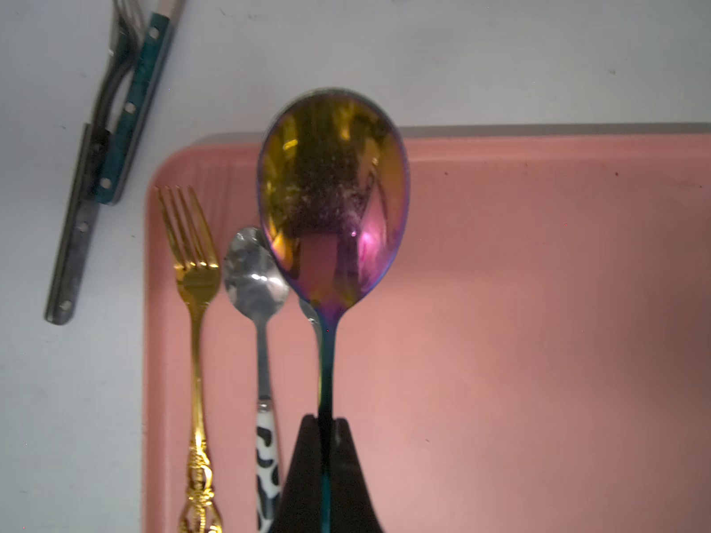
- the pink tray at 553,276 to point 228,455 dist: 22 cm
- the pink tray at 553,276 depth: 19 cm
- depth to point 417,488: 19 cm
